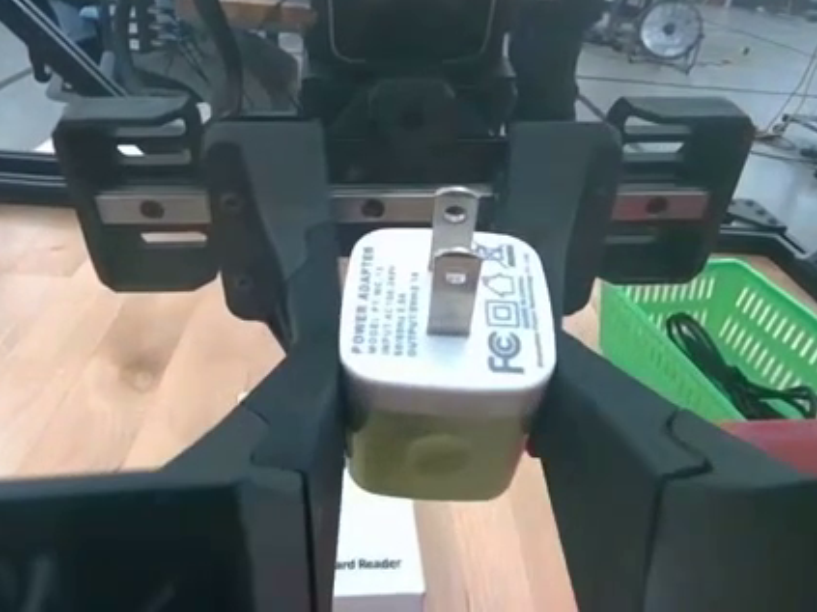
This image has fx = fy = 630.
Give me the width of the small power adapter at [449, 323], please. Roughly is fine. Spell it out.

three centimetres

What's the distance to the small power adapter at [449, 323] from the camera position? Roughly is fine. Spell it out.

nine centimetres

